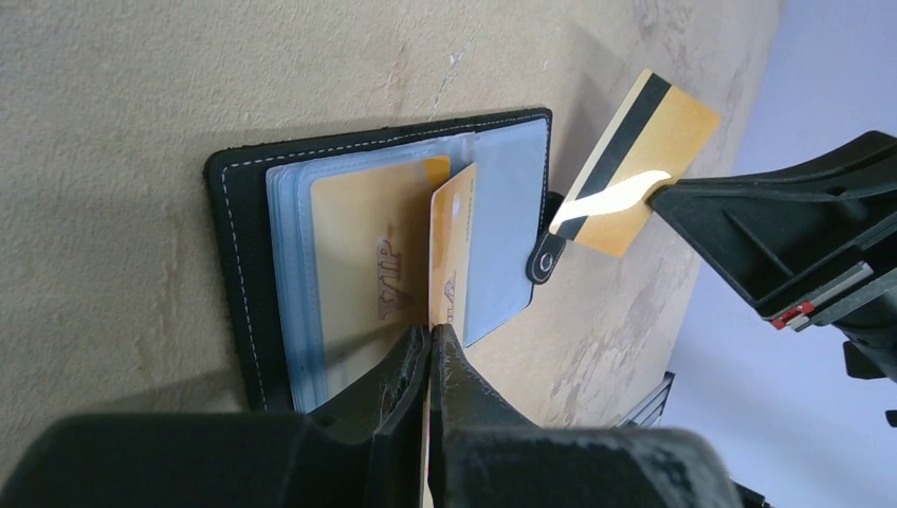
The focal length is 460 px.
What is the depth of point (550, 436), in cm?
3.2
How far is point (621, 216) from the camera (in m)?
0.236
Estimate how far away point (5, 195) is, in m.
0.081
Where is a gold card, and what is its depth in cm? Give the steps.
Location: (661, 127)
Edges: (587, 244), (683, 92)
Size in the image = sqrt((683 - 587)^2 + (244 - 92)^2) = 180 px
True size: about 8.4 cm
Distance = focal length * true size / size in the image = 460 * 8.4 / 180 = 21.5 cm
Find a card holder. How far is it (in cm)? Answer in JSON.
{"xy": [238, 166], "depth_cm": 10.3}
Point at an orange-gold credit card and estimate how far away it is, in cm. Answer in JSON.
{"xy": [453, 198], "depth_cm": 15.5}
